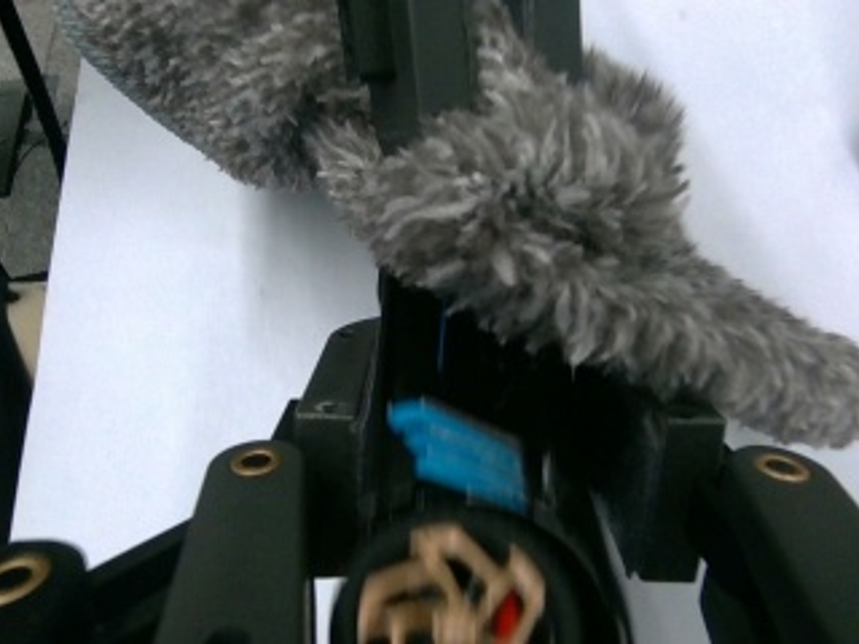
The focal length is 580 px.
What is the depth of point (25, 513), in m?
0.148
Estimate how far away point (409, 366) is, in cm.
7.9
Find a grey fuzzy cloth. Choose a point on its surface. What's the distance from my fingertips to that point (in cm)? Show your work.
Where the fingertips would meet: pixel (469, 366), depth ≈ 11.2 cm
Grey fuzzy cloth: pixel (516, 213), depth ≈ 6.7 cm
Forward = object depth - fingertip depth = 6.7 - 11.2 = -4.5 cm
Right of the fingertips ≈ 0.2 cm
Down from the fingertips ≈ -2.1 cm
Total distance = sqrt(forward^2 + right^2 + down^2) = sqrt((-4.5)^2 + 0.2^2 + (-2.1)^2) = 5.0 cm
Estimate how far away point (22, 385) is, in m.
0.255
